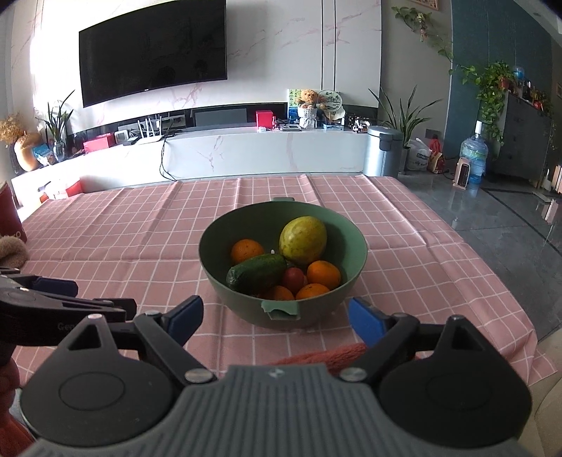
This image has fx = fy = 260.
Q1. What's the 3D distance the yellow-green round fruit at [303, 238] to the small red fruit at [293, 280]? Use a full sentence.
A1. The real-world distance between the yellow-green round fruit at [303, 238] and the small red fruit at [293, 280] is approximately 55 millimeters.

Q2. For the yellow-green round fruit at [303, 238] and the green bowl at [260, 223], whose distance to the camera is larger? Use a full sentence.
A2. For the yellow-green round fruit at [303, 238] versus the green bowl at [260, 223], the deeper object is the green bowl.

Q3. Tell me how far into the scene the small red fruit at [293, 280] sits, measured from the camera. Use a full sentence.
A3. The camera depth at the small red fruit at [293, 280] is 305 millimeters.

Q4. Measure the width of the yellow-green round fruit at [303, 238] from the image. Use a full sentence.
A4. The physical width of the yellow-green round fruit at [303, 238] comes out to 59 millimeters.

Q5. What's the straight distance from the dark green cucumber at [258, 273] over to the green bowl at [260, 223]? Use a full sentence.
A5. The 3D distance between the dark green cucumber at [258, 273] and the green bowl at [260, 223] comes to 142 millimeters.

